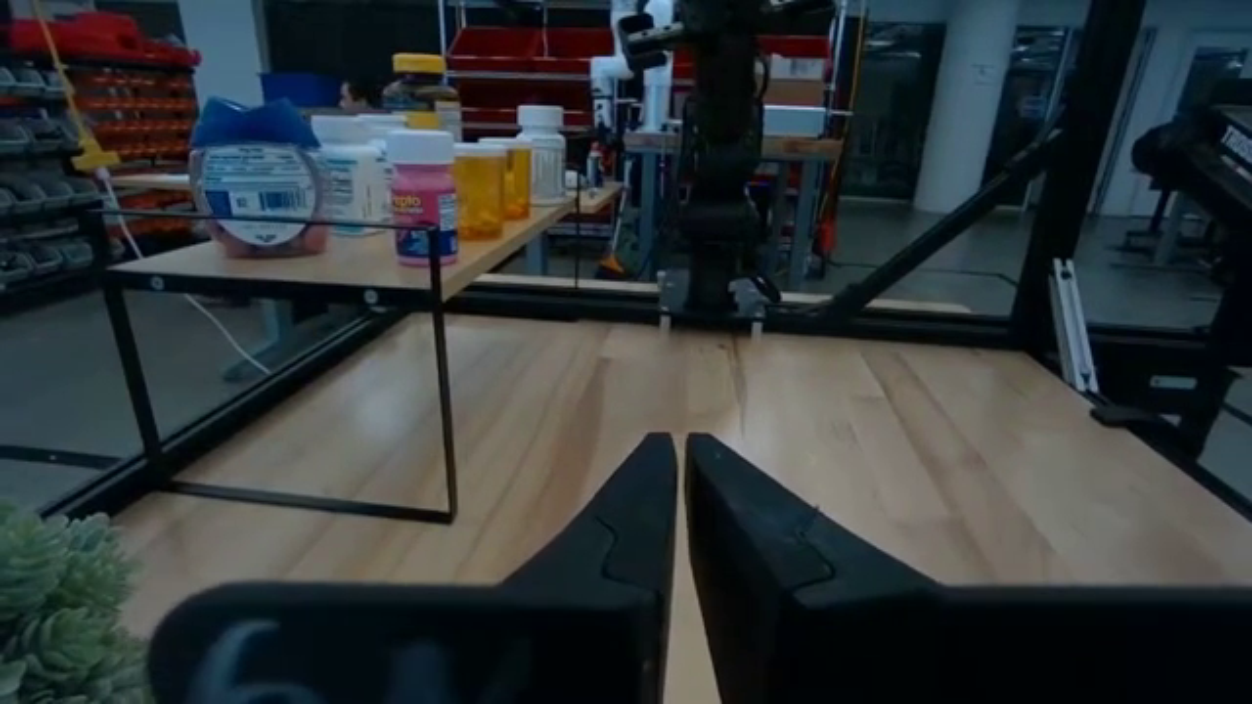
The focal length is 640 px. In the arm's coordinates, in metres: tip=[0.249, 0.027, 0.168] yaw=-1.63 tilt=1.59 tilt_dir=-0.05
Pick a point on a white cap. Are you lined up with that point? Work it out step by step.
White cap: at (419, 147)
Where the gripper would land if lowered straight down: below the picture
Error right in the picture ~ -0.135 m
Error up in the picture ~ 0.280 m
Picture right, in the arm's axes = (cos(yaw), sin(yaw)) = (cos(-1.63), sin(-1.63)) = (-0.059, -0.998)
Picture up, in the arm's axes = (-sin(yaw), cos(yaw)) = (0.998, -0.059)
Move = error right * picture right + error up * picture up = -0.135 * (-0.059, -0.998) + 0.280 * (0.998, -0.059) = (0.287, 0.118) m
Goal = tip + move = (0.249, 0.027) + (0.287, 0.118) = (0.536, 0.145) m
Length of the move = sqrt(0.287**2 + 0.118**2) = 0.310 m
Lined up (within 0.02 m)? 0.310 >= 0.02, so no
